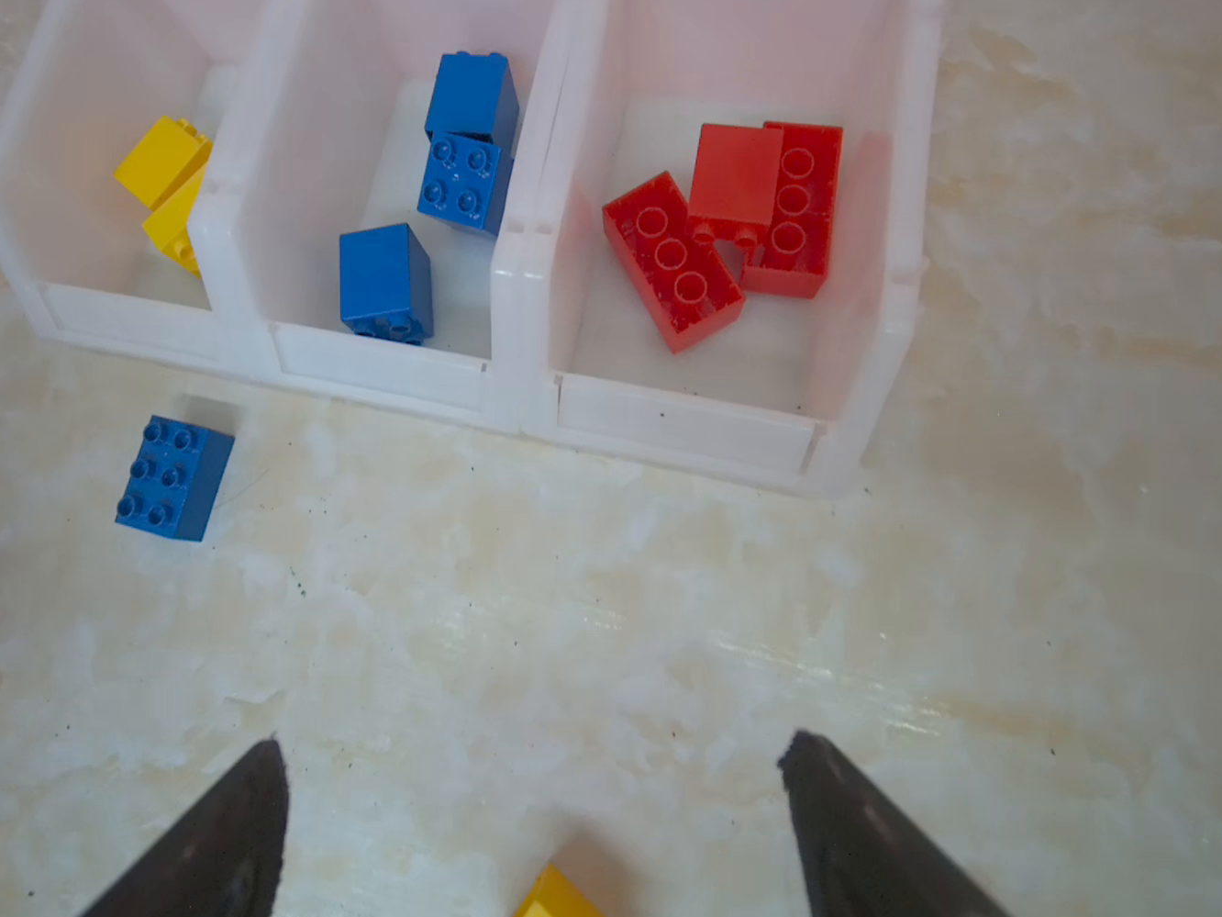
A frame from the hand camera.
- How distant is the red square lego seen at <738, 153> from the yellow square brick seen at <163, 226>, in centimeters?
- 26.1 cm
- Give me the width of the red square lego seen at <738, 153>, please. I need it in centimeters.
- 3.0 cm
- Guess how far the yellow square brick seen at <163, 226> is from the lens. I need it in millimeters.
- 292 mm
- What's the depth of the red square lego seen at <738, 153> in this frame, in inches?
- 9.5 in
